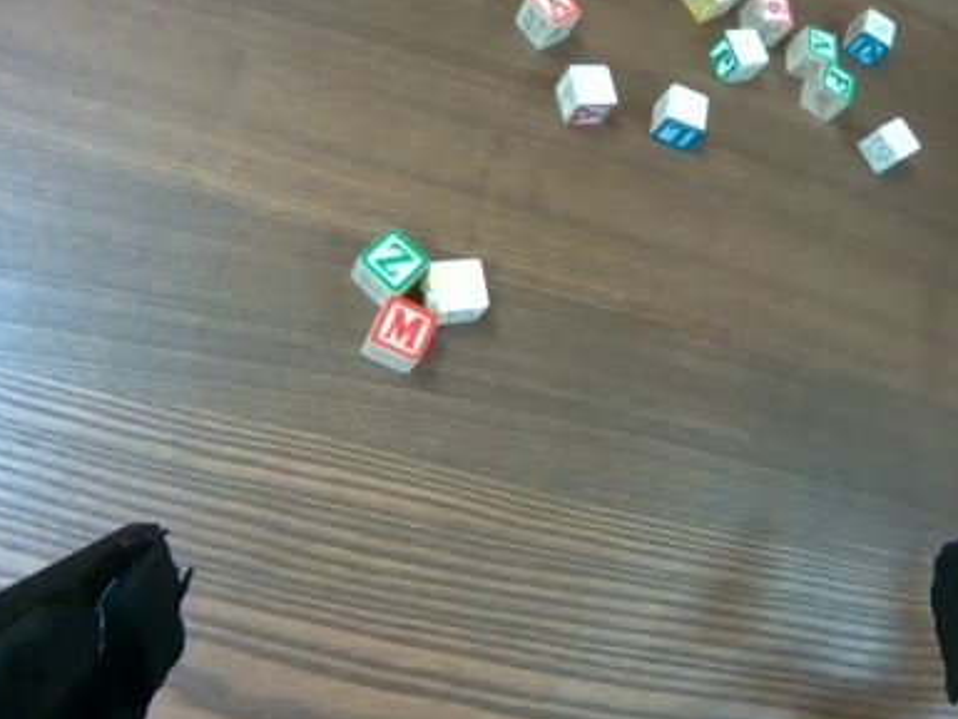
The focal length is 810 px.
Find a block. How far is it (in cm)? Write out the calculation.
Location: (678, 130)
Opposite edges: (674, 145), (688, 87)
Size in the image = sqrt((688 - 674)^2 + (145 - 87)^2) = 60 px
Physical size: about 4.2 cm
Depth = focal length * physical size / size in the image = 810 * 4.2 / 60 = 56.7 cm
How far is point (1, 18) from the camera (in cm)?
44.4
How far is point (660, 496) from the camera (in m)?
0.493
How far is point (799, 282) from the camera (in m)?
0.591
